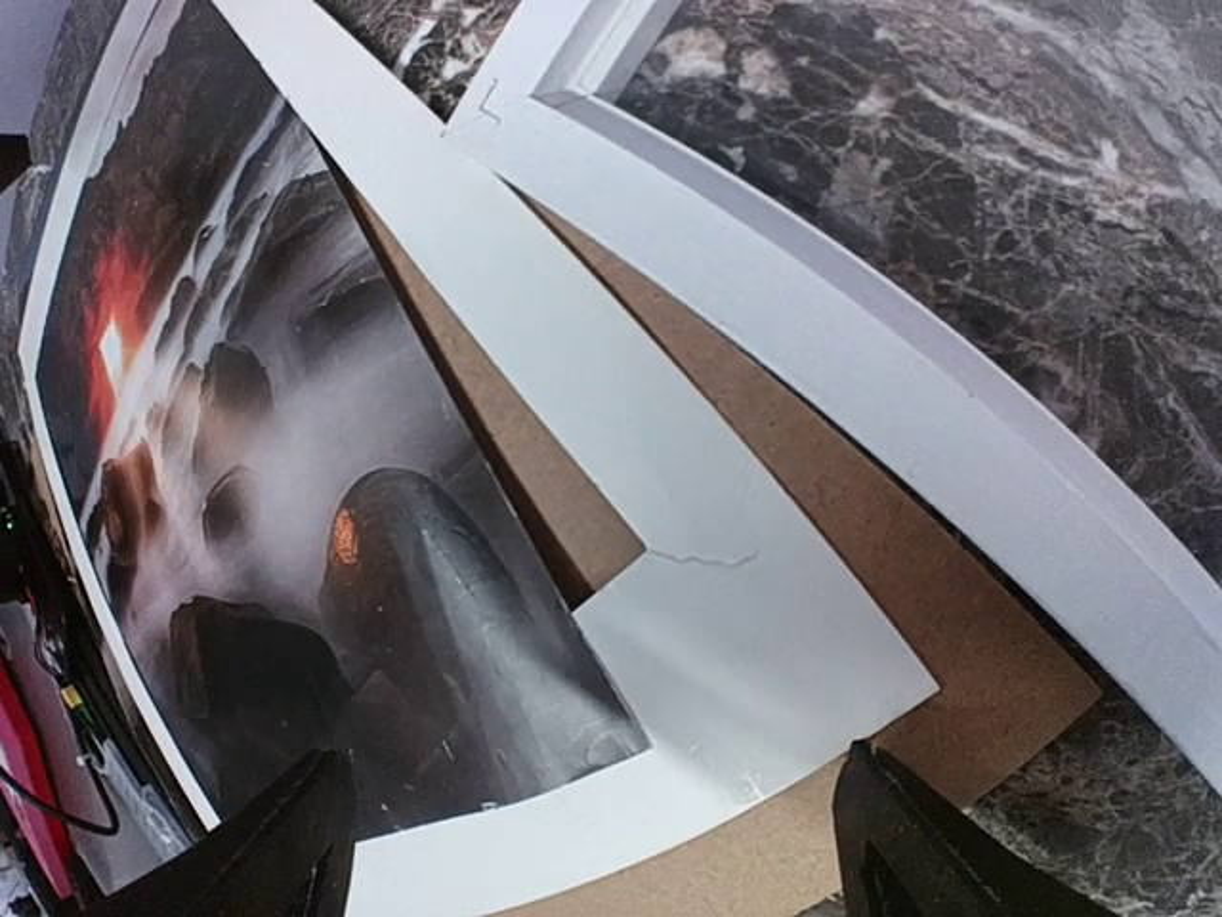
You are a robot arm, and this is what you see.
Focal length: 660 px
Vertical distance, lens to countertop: 106mm
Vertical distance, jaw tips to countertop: 29mm
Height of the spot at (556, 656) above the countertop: 0mm
